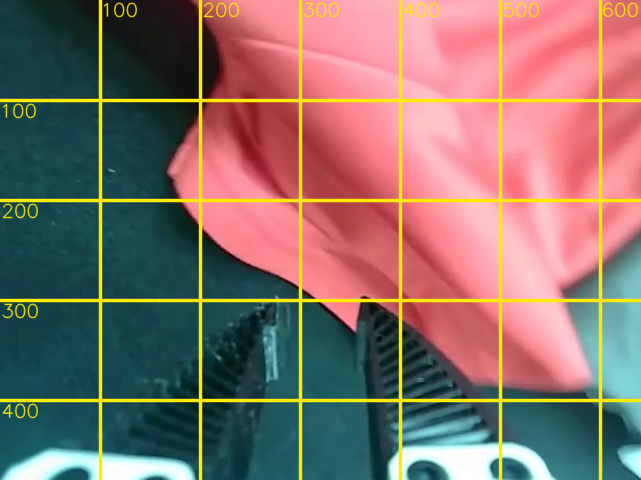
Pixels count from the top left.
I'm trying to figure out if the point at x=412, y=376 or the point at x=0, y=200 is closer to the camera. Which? the point at x=412, y=376
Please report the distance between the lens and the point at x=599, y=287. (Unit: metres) 0.147 m
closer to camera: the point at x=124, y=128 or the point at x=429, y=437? the point at x=429, y=437
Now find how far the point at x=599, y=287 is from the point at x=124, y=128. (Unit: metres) 0.143 m
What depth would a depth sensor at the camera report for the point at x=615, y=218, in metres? 0.149 m
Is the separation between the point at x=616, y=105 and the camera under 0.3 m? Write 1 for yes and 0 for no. 1
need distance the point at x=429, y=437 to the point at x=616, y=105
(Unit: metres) 0.121 m
